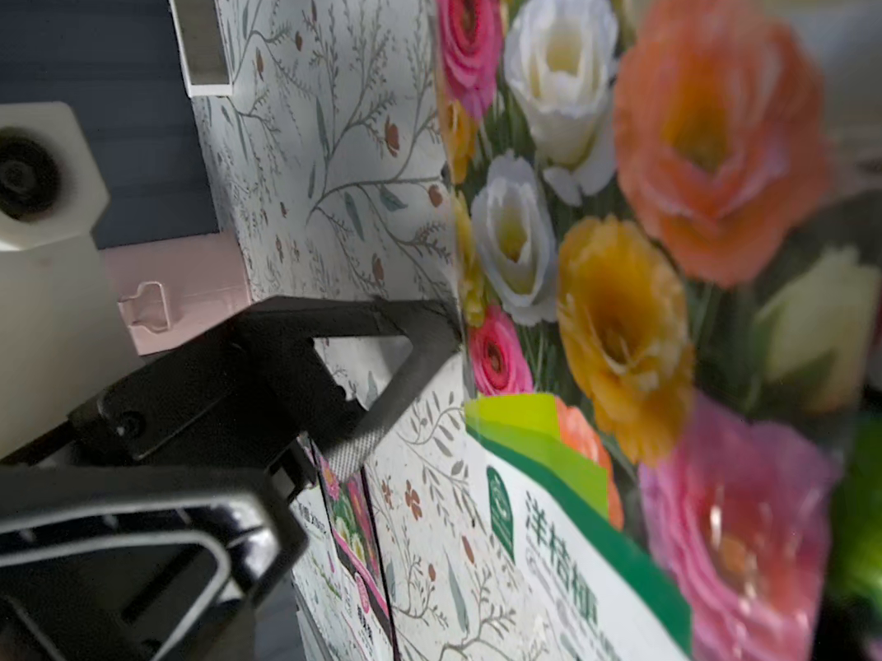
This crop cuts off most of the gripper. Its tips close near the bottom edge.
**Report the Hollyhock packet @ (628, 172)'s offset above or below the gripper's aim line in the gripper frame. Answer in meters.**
0.070 metres up

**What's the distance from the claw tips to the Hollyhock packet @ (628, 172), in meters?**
0.074 metres

